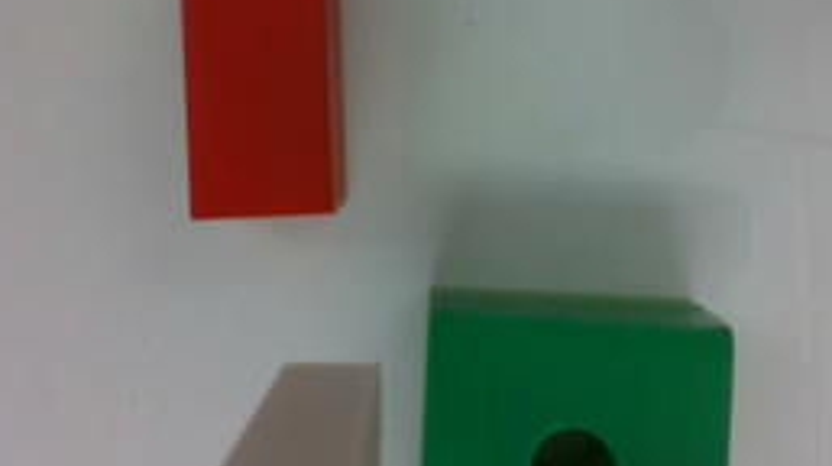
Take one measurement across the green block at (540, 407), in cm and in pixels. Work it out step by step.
Real size ≈ 5.9 cm
Edges: (429, 402), (730, 417)
Apparent size = √((730 − 429)² + (417 − 402)²) = 301 px
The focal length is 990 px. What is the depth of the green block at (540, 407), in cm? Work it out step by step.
Distance from the camera = focal length × real size / apparent size = 990 × 5.9 / 301 = 19.4 cm
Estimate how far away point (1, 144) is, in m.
0.22
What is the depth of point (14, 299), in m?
0.22
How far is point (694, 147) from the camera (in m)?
0.22
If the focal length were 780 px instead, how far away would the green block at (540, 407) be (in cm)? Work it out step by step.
Distance from the camera = focal length × real size / apparent size = 780 × 5.9 / 301 = 15.3 cm
